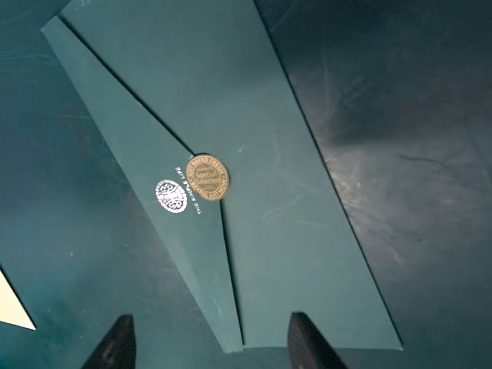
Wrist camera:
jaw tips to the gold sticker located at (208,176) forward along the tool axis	0.079 metres
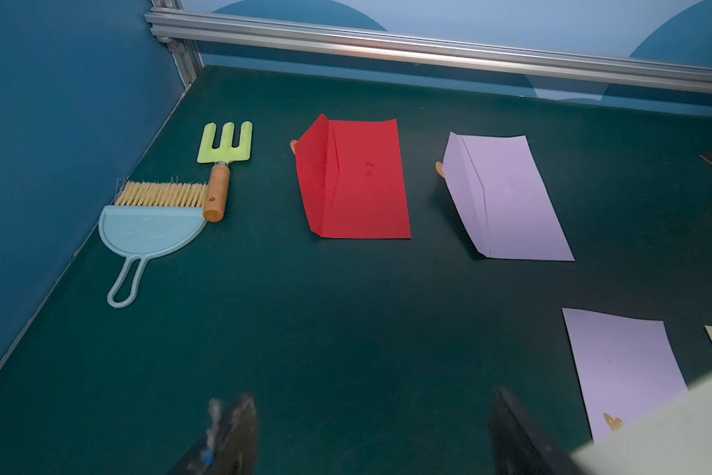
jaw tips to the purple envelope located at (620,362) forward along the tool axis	0.165 metres
